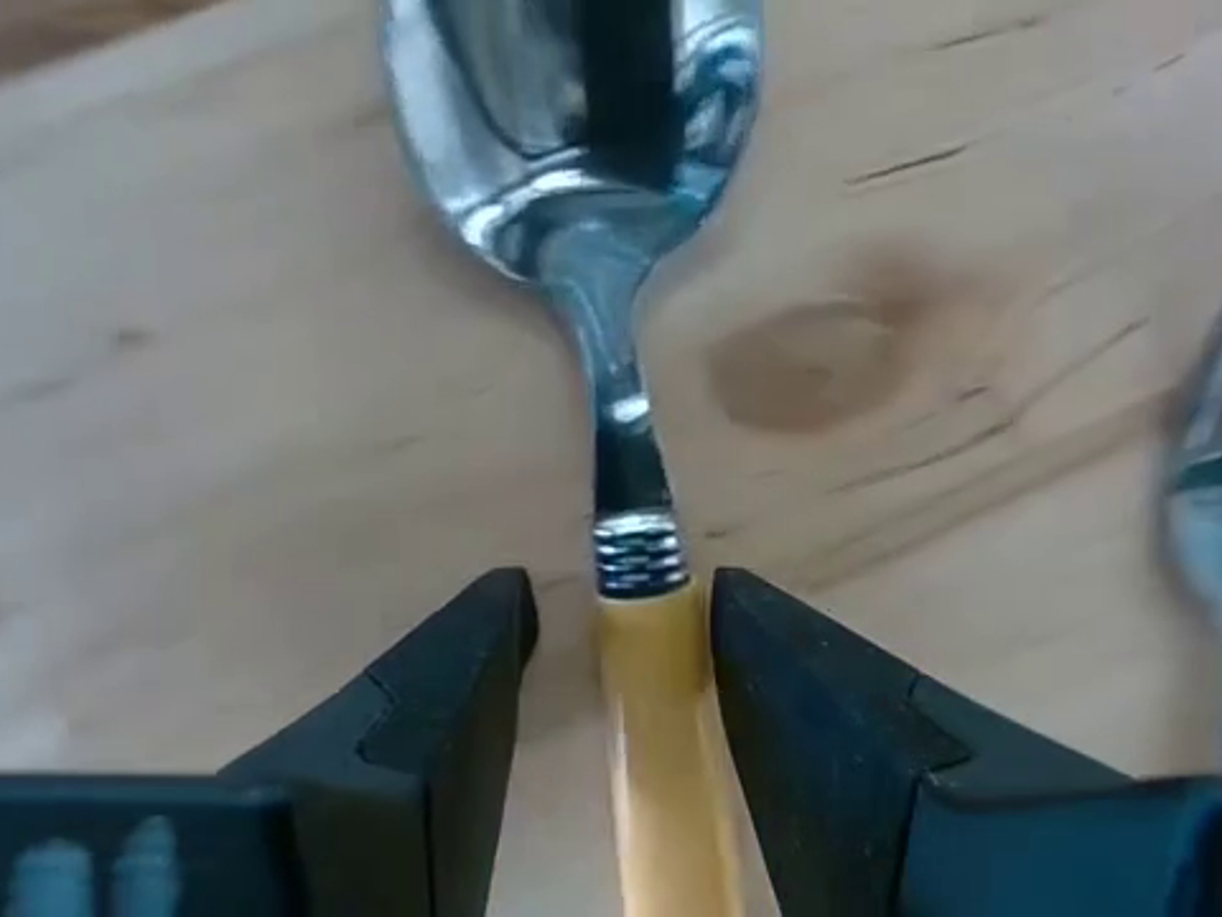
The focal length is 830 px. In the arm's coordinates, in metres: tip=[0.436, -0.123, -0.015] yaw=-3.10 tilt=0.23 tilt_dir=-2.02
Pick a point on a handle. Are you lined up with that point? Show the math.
Handle: pixel (675, 839)
Going straight down, the gripper lands at: (624, 610)
Offset right in the image ≈ 0.005 m
Offset up in the image ≈ -0.026 m
Image right, in the arm's axes = (cos(yaw), sin(yaw)) = (cos(-3.10), sin(-3.10)) = (-0.999, -0.042)
Image up, in the arm's axes = (-sin(yaw), cos(yaw)) = (0.042, -0.999)
Move = offset right × image right + offset up × image up = 0.005 × (-0.999, -0.042) + (-0.026) × (0.042, -0.999) = (-0.006, 0.026) m
Goal = tip + move = (0.436, -0.123) + (-0.006, 0.026) = (0.430, -0.097) m
Distance to move = √((-0.006)² + 0.026²) = 0.027 m
Lined up (within 0.02 m)? 0.027 ≥ 0.02, so no
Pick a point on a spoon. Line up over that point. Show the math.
Spoon: pixel (574, 100)
Going straight down, the gripper lands at: (624, 610)
Offset right in the image ≈ -0.008 m
Offset up in the image ≈ 0.062 m
Image right, in the arm's axes = (cos(yaw), sin(yaw)) = (cos(-3.10), sin(-3.10)) = (-0.999, -0.042)
Image up, in the arm's axes = (-sin(yaw), cos(yaw)) = (0.042, -0.999)
Move = offset right × image right + offset up × image up = -0.008 × (-0.999, -0.042) + 0.062 × (0.042, -0.999) = (0.011, -0.062) m
Goal = tip + move = (0.436, -0.123) + (0.011, -0.062) = (0.447, -0.185) m
Distance to move = √(0.011² + (-0.062)²) = 0.063 m
Lined up to begin with (within 0.02 m)? 0.063 ≥ 0.02, so no
